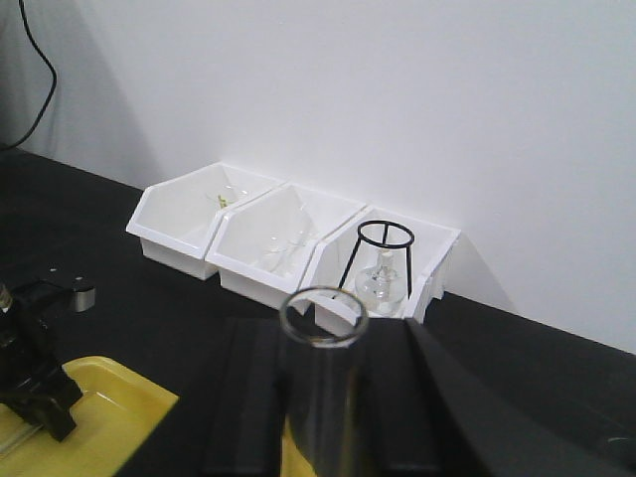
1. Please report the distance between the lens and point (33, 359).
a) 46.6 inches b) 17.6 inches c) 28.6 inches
b) 17.6 inches
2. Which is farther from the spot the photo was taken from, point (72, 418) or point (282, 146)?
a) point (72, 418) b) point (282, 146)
b) point (282, 146)
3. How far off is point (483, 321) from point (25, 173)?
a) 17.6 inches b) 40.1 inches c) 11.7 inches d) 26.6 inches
b) 40.1 inches
